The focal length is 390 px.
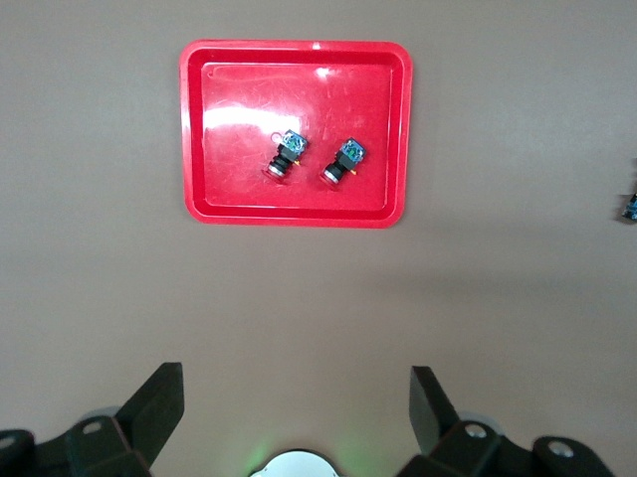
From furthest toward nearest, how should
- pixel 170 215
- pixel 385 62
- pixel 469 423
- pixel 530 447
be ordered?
pixel 530 447 > pixel 170 215 > pixel 385 62 > pixel 469 423

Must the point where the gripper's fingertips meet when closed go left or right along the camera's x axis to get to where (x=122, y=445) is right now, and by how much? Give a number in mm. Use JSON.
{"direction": "left", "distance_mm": 39}

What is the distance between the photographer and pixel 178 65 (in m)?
0.572

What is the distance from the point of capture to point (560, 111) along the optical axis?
1.882 feet

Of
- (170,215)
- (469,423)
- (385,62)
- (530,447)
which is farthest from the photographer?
(530,447)

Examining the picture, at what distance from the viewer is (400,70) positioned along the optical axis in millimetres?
545

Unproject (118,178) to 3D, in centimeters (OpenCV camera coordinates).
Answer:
(-32.2, -10.3, 60.9)

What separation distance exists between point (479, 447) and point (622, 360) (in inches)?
29.28

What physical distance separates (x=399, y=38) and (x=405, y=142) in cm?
15.3

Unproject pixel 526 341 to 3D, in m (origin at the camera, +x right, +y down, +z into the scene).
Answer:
(0.347, 0.168, 0.650)

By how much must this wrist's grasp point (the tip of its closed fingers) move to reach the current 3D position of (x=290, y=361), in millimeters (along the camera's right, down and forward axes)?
(-44, 143, 504)

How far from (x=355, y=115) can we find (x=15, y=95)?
1.712 ft

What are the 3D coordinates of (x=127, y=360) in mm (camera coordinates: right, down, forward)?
(-341, 207, 674)

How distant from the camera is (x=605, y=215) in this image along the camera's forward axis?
60.4 centimetres

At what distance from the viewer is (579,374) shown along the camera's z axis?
2.165 ft

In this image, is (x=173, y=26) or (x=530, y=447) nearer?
(x=173, y=26)

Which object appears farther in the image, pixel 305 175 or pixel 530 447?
pixel 530 447

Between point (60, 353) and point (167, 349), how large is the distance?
0.635 feet

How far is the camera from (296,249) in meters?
0.628

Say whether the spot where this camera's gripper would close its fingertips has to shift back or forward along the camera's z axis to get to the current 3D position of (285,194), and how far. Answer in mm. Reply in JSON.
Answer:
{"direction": "forward", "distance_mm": 445}

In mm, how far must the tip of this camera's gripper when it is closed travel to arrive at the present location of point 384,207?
468

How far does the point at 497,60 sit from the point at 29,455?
0.655 m

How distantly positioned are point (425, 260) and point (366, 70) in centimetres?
30.8

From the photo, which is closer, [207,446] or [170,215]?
[170,215]

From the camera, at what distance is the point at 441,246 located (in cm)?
62.1

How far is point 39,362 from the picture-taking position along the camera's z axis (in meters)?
0.678

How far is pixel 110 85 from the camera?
58.1 centimetres
